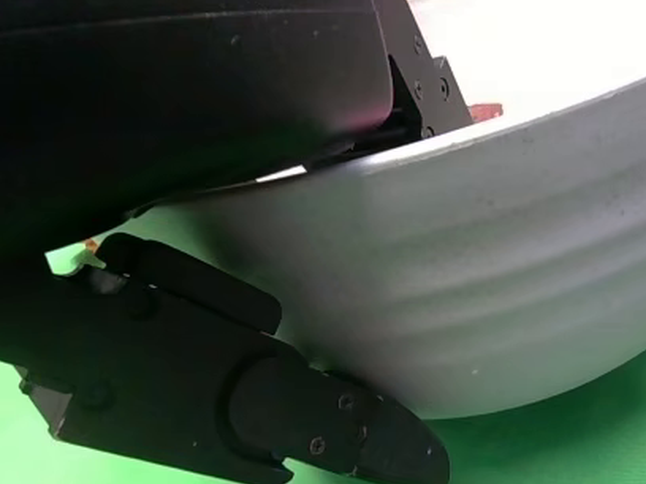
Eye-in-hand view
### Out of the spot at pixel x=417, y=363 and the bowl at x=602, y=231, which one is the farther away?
It's the spot at pixel x=417, y=363.

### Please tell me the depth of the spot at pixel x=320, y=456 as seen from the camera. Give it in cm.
It's roughly 11.5 cm from the lens.

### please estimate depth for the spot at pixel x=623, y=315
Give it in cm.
I'd estimate 11.4 cm.

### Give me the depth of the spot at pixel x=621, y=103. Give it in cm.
Depth: 8.3 cm.

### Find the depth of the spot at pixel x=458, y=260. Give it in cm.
It's roughly 9.8 cm from the lens.

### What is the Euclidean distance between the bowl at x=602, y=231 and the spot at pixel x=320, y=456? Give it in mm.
Estimated: 65 mm.

